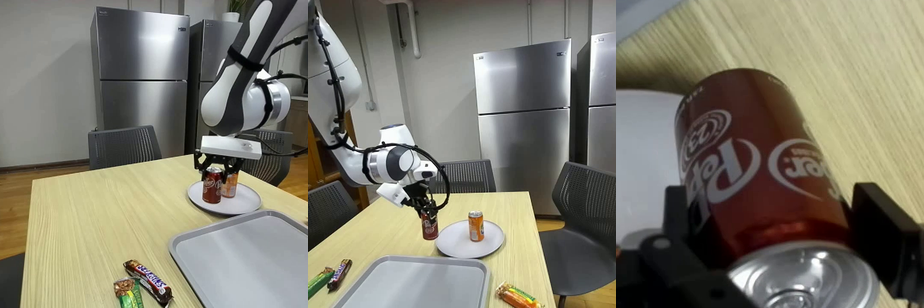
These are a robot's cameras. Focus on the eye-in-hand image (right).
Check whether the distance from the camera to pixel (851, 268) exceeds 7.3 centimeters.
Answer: Yes
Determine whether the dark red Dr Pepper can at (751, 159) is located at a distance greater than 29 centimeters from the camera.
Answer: No
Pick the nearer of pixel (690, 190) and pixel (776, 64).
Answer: Pixel (690, 190)
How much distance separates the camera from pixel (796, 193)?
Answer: Approx. 15 centimeters
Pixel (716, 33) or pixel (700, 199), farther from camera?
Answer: Pixel (716, 33)
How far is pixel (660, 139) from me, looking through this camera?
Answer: Approx. 29 centimeters
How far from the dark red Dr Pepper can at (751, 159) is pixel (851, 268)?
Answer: Approx. 4 centimeters
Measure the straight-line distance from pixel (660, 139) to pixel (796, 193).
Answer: Approx. 17 centimeters
